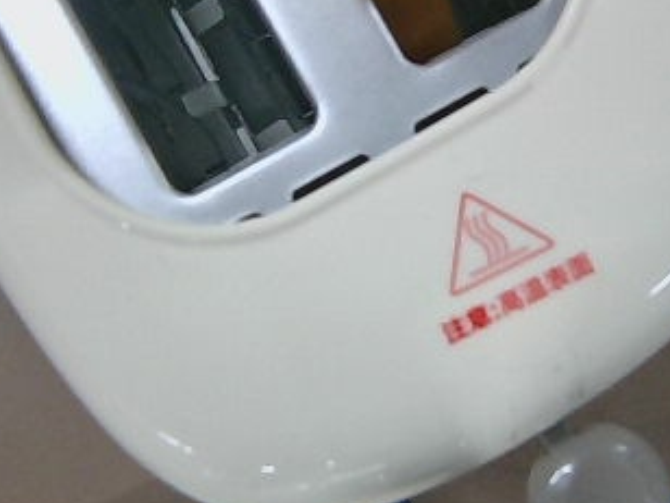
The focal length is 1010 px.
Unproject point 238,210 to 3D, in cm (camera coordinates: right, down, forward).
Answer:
(-1.5, -0.6, 15.7)

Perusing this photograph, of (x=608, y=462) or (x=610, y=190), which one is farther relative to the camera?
(x=608, y=462)

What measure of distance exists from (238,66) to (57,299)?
0.06 meters

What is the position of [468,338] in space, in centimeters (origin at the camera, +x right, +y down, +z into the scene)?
(2.0, 1.3, 15.3)

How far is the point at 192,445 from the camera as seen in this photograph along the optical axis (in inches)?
6.15

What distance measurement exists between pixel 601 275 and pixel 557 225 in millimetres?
10

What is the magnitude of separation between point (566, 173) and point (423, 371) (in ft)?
0.12

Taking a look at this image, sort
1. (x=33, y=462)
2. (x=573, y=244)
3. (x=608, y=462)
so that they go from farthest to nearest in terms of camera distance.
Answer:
(x=33, y=462), (x=608, y=462), (x=573, y=244)

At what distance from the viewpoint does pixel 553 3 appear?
15.8cm

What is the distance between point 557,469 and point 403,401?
40mm

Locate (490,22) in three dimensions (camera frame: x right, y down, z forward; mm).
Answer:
(26, -38, 166)

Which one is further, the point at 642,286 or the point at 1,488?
the point at 1,488

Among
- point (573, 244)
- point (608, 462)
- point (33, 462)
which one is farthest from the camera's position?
point (33, 462)

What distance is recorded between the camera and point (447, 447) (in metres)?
0.16

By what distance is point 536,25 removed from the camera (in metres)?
0.16

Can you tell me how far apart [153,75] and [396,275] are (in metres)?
0.06

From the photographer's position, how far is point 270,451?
155 mm

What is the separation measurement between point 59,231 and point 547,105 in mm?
76

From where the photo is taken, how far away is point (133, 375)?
0.16 m

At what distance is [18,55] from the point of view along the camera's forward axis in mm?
160

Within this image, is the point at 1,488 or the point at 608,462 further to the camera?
the point at 1,488

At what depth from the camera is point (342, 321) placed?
15.3 cm

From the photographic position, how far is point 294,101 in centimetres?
16.9
